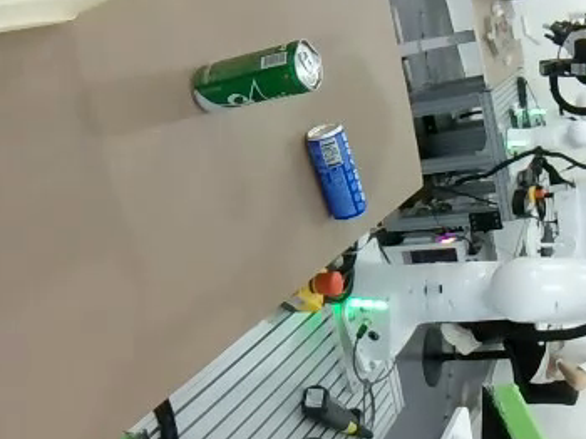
What does the green can @ (282, 71) measure across?
=> About 47 mm
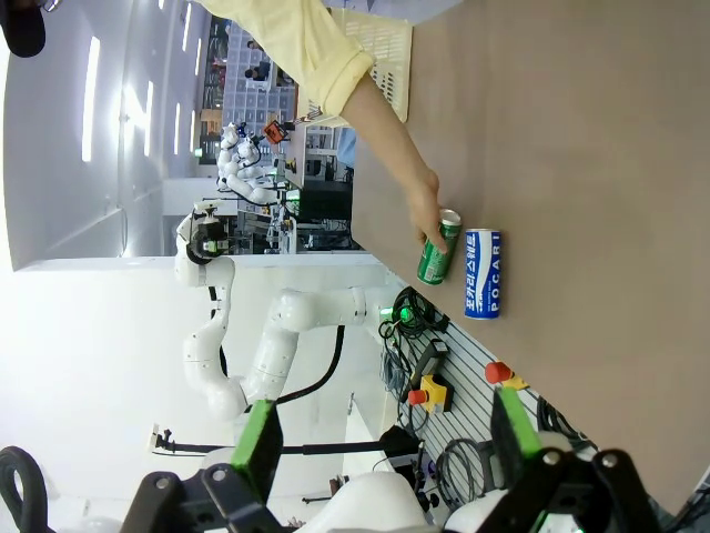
What does the blue can @ (484, 243) measure across?
=> About 52 mm
